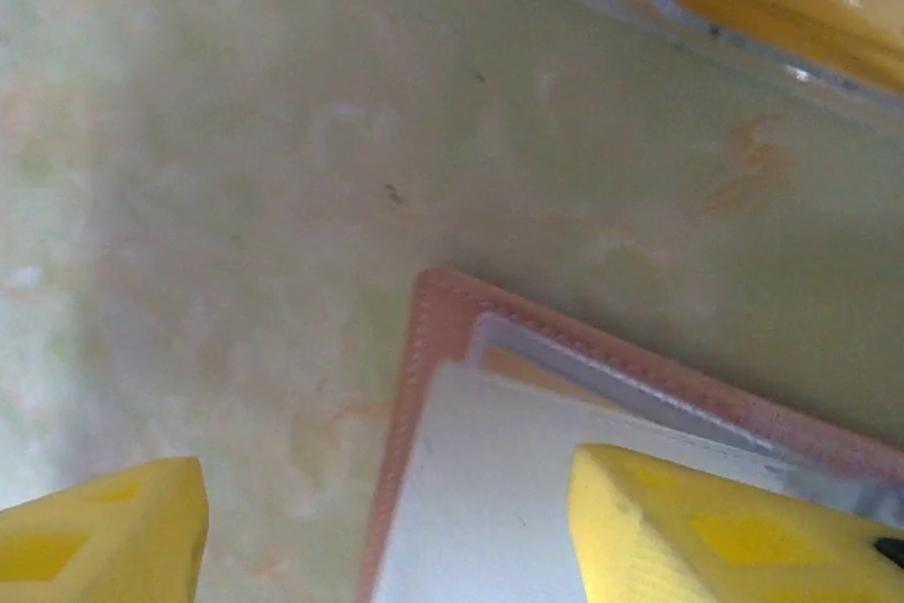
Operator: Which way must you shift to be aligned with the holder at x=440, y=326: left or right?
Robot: right
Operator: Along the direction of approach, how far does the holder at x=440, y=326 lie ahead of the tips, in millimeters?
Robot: 44
